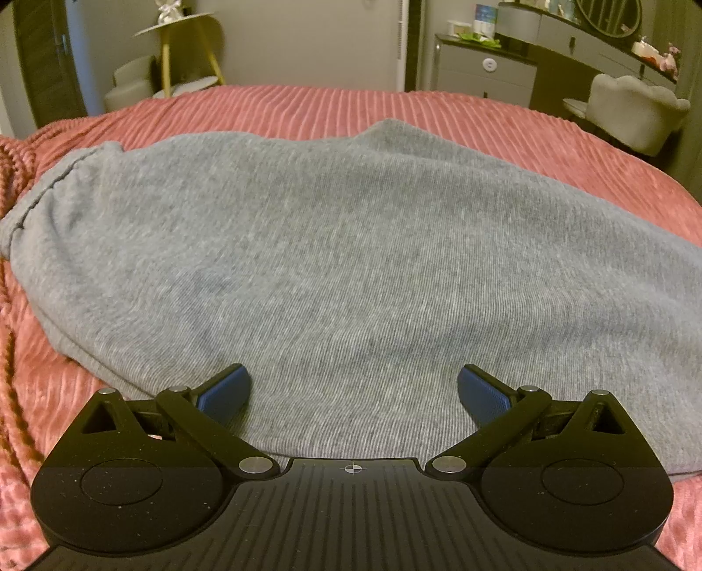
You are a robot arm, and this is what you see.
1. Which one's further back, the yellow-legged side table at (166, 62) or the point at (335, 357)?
the yellow-legged side table at (166, 62)
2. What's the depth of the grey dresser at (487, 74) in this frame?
roughly 99.0 cm
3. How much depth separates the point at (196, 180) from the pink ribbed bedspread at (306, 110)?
roughly 14.5 cm
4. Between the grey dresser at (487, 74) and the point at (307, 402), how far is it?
roughly 134.4 cm
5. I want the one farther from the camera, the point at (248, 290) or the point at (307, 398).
the point at (248, 290)
